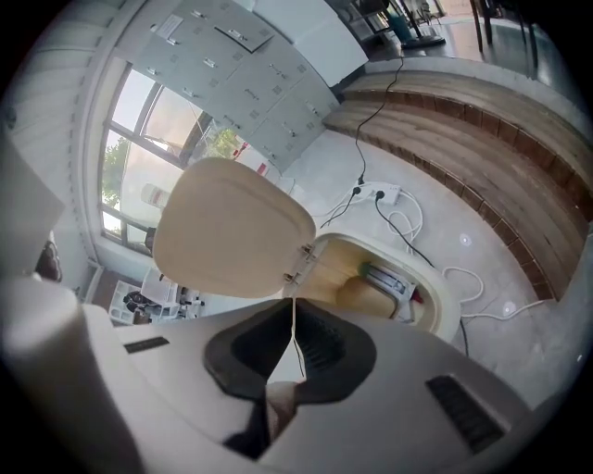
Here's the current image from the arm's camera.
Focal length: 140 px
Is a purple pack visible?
No
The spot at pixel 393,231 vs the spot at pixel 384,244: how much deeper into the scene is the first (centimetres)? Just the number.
33.4
